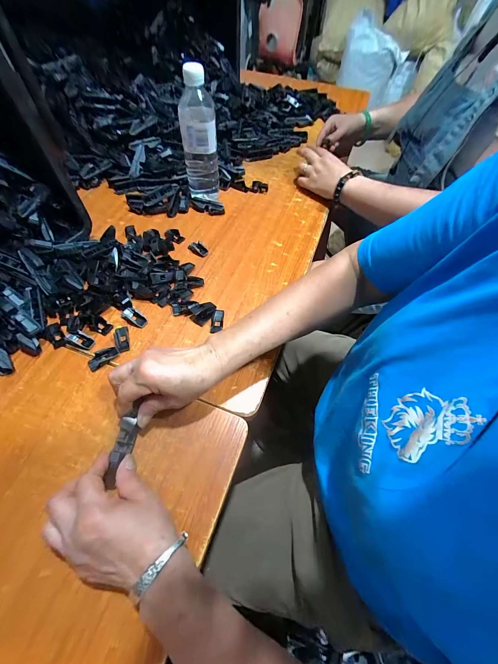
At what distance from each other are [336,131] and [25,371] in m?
0.834

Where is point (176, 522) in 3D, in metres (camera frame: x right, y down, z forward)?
(-0.078, 0.205, 0.284)

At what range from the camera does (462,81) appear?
469mm

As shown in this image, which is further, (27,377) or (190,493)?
(27,377)

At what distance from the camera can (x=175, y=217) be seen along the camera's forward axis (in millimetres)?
546

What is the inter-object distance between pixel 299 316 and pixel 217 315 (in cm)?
14.8

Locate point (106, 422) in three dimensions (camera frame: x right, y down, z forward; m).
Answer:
(-0.181, 0.115, 0.337)

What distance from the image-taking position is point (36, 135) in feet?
1.229

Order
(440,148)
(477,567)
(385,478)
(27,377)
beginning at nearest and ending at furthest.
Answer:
(477,567), (385,478), (27,377), (440,148)

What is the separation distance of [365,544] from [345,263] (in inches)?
11.11

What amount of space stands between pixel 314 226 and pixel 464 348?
1.403 ft

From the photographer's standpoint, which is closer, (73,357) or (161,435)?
(161,435)

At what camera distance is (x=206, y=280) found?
45.9 centimetres

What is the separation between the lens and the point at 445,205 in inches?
9.12

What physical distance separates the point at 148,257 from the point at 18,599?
452 mm

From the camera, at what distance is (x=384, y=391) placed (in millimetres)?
250

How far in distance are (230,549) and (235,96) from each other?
1.017 metres

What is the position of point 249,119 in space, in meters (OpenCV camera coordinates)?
(0.003, -0.591, 0.734)

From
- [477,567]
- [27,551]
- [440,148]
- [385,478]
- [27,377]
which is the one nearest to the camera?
[477,567]

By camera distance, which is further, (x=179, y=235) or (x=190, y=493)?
(x=179, y=235)

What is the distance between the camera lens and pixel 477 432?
0.170 metres

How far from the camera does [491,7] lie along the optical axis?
49.5 centimetres

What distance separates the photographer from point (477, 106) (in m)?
0.430
